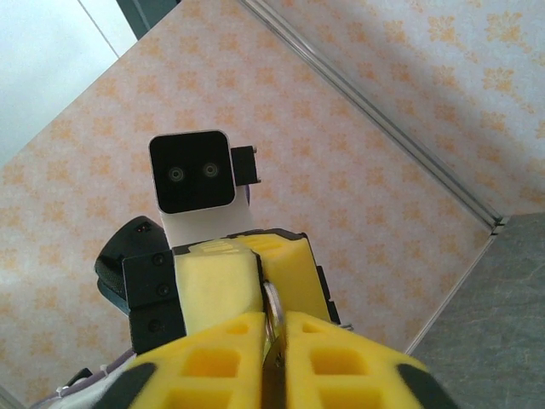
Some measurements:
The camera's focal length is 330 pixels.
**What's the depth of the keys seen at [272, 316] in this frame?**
9.1 cm

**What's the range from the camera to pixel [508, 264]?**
64.9 cm

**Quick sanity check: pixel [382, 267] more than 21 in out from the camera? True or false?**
True

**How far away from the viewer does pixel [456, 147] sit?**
73.8 cm

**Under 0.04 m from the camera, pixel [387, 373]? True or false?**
False

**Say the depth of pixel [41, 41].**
189.7 cm

